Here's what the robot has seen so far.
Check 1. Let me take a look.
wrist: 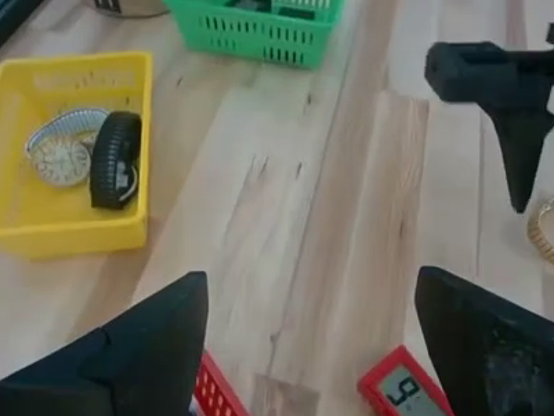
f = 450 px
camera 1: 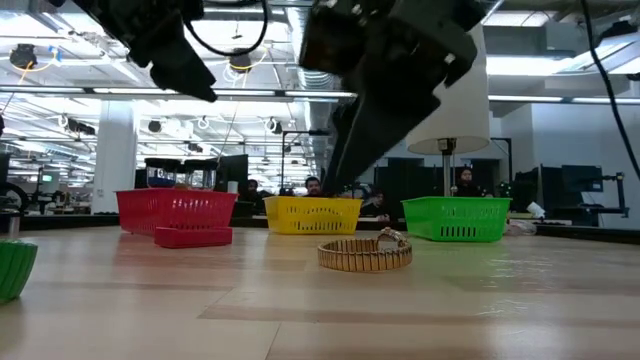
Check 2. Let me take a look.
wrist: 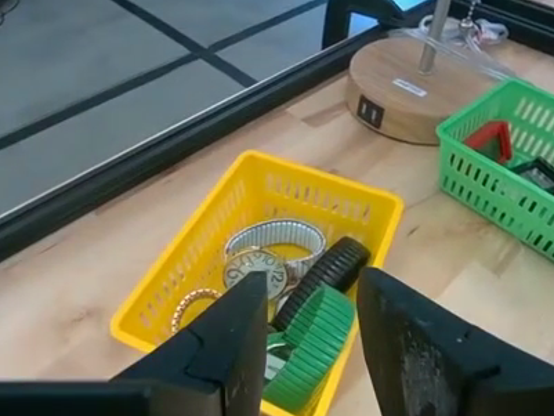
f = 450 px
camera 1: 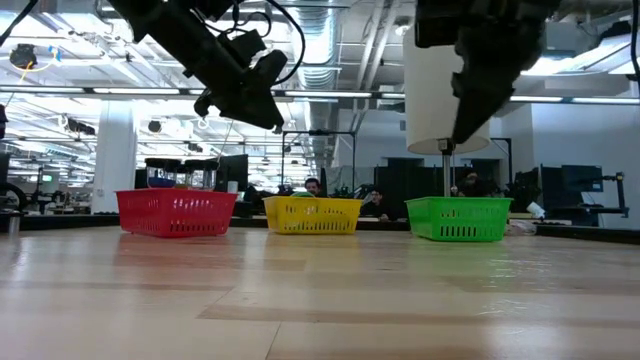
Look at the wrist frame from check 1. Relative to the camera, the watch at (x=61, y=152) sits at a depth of 317 mm.
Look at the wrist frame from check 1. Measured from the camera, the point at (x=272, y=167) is 352 mm away.
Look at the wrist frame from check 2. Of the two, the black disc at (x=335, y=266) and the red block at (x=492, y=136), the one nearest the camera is the black disc.
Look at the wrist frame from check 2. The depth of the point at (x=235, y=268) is 276 mm.
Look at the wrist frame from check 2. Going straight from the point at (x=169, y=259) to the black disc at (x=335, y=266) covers 95 mm.
